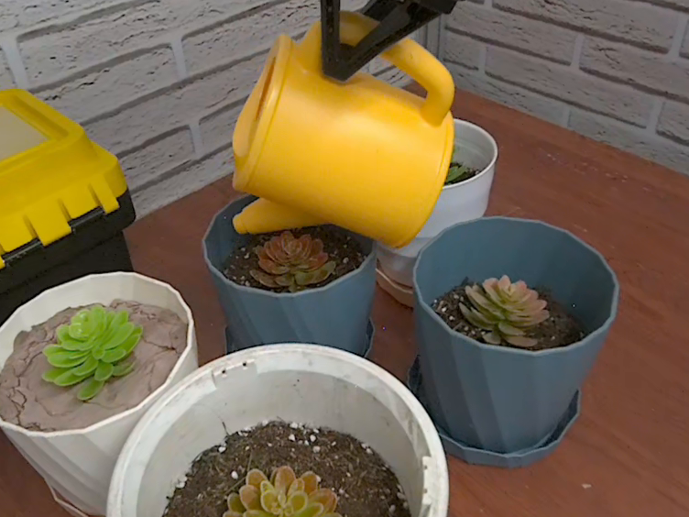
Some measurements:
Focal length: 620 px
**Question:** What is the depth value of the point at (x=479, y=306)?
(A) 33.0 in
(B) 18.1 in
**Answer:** B

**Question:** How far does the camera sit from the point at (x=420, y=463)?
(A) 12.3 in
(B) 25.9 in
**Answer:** A

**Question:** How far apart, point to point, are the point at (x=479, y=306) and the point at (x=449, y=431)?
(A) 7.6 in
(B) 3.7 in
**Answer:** B

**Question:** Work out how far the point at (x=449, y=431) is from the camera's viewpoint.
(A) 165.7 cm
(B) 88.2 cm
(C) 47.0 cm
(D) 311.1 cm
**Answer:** C

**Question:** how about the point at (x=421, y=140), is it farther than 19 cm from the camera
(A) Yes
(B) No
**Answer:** A

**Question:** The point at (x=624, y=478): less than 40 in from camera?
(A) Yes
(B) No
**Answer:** A

